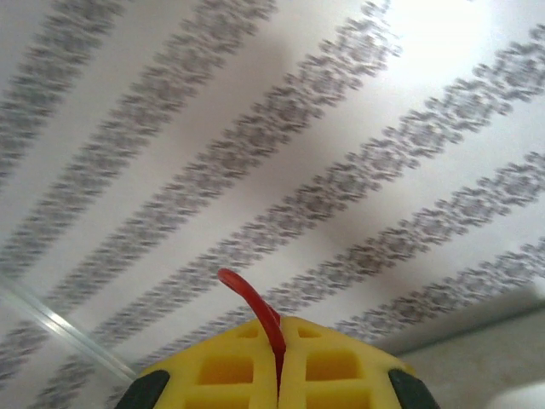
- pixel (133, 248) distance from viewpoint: 25.3 in.
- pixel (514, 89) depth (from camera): 15.1 in.
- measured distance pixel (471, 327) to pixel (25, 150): 32.3 in.
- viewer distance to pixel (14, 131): 21.8 in.
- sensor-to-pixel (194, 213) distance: 22.5 in.
